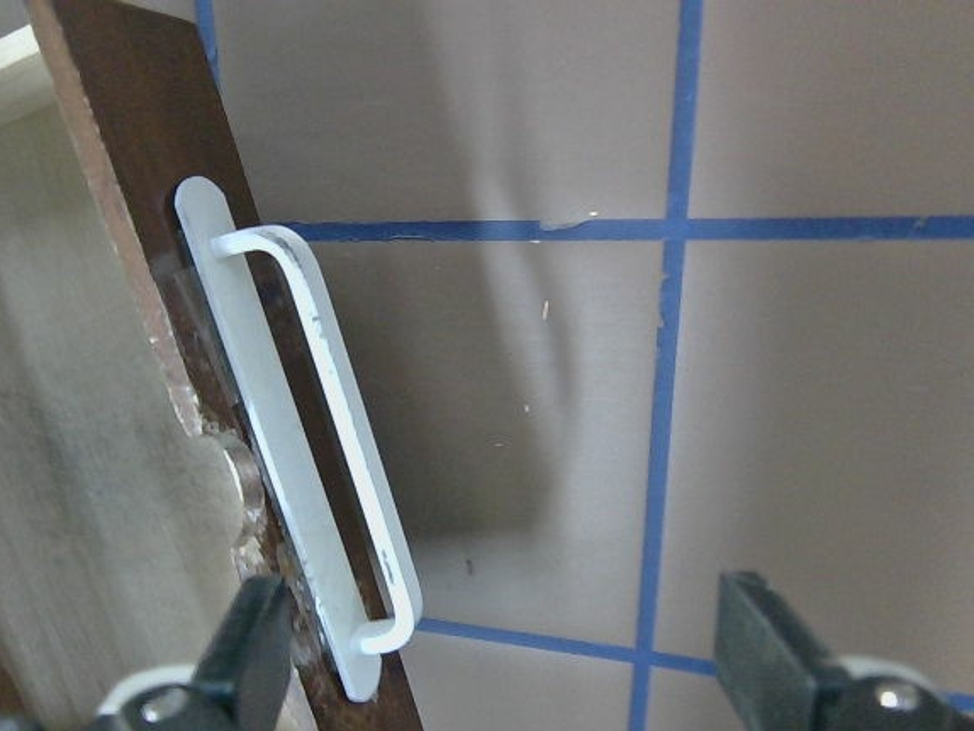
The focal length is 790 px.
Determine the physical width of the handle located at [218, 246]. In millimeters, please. 39
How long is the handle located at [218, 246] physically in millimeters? 162
